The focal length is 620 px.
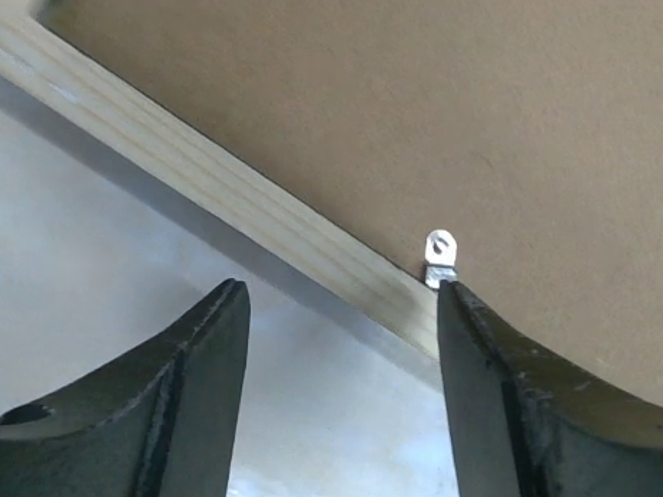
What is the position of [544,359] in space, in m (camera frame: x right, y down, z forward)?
(0.033, 0.017, 0.096)

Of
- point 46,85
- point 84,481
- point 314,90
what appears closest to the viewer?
point 84,481

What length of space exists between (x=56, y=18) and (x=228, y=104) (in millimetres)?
45

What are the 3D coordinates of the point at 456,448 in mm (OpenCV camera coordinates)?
(25, 40, 126)

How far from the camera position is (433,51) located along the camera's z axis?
0.165 m

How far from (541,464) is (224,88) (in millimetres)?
119

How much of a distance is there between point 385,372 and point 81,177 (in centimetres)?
10.0

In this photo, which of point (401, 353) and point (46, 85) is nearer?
point (46, 85)

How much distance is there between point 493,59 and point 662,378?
4.28 inches

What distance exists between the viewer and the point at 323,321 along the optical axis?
7.06 inches

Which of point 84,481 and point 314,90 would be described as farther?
point 314,90

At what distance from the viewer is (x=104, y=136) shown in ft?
0.475

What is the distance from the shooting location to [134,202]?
6.56 inches

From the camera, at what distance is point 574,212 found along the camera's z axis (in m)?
0.177

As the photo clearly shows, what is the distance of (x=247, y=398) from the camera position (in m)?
0.178

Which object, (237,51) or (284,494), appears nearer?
(237,51)

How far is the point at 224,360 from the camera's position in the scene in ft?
0.392

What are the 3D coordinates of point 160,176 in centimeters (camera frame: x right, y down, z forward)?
(-4.1, -1.7, 14.8)

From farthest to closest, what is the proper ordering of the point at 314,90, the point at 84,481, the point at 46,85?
the point at 314,90 → the point at 46,85 → the point at 84,481

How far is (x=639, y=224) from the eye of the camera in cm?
18.1

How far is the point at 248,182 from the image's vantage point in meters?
0.151

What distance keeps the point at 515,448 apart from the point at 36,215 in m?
0.133

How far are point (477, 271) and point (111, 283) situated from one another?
100 millimetres
